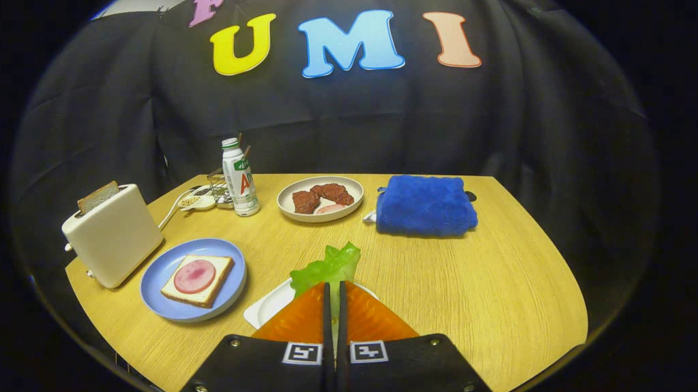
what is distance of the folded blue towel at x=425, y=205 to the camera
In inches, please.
Relative to the camera, the folded blue towel at x=425, y=205 sits at a depth of 15.8 in.
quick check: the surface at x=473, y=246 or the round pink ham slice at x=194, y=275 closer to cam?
Of the surface at x=473, y=246 and the round pink ham slice at x=194, y=275, the camera is closer to the round pink ham slice at x=194, y=275.
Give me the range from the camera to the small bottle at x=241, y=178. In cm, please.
Looking through the camera, the small bottle at x=241, y=178 is about 46.8 cm away.
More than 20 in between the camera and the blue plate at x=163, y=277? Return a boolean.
False
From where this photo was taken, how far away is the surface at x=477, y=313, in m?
In this image, the depth of the surface at x=477, y=313 is roughly 0.214 m.
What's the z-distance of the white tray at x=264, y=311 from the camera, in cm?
The z-distance from the camera to the white tray at x=264, y=311 is 24.3 cm.
